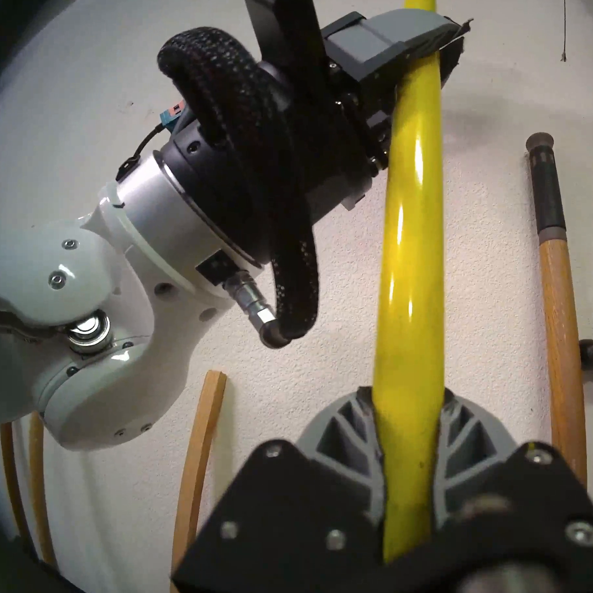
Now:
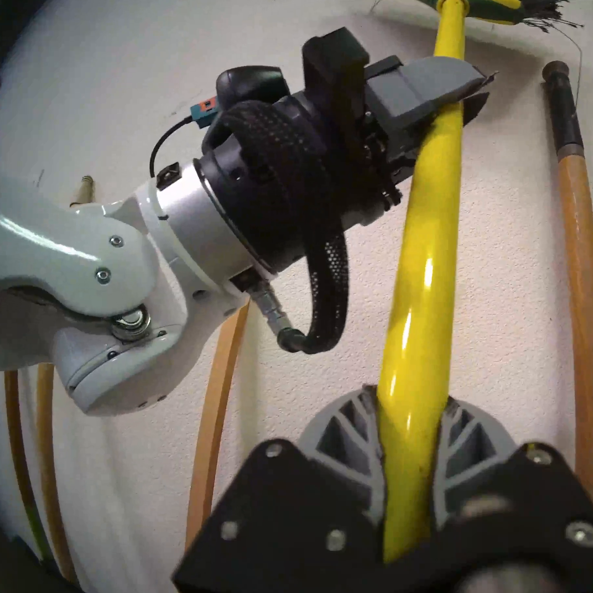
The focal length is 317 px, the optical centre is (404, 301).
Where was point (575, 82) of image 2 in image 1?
[560, 151]
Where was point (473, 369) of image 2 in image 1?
hidden
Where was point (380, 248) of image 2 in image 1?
[356, 334]
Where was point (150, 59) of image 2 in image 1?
[136, 117]
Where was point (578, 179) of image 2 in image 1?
[559, 266]
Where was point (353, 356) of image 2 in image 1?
hidden
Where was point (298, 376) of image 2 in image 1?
hidden
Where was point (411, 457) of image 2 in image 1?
moved
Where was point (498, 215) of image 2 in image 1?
[478, 300]
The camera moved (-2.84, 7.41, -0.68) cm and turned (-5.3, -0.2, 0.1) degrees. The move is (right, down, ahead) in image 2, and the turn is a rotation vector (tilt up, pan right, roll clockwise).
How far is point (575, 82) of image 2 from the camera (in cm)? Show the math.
In image 1: (560, 151)
Lens distortion: too large to triangulate
Depth ≈ 45.1 cm
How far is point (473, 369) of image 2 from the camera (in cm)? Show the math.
In image 1: hidden, so can't triangulate
Depth ≈ 38.0 cm
